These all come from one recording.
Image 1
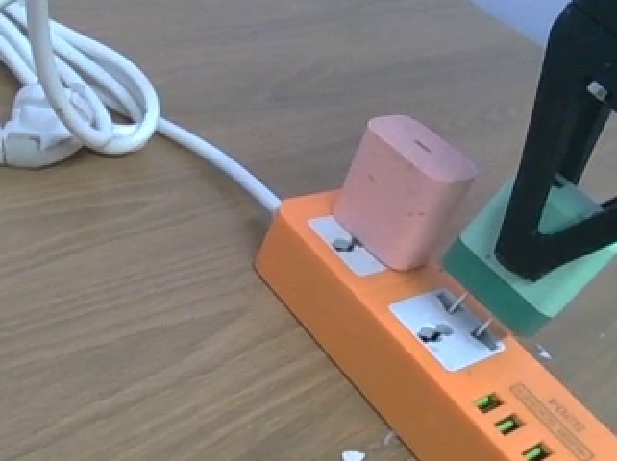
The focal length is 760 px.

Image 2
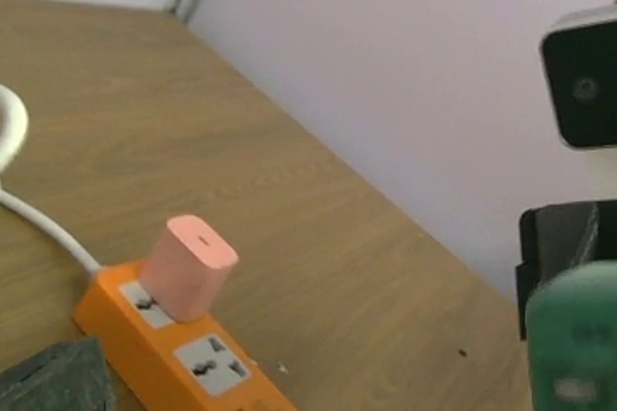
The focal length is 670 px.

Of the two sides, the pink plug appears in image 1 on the right.
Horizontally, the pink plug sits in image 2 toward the left.
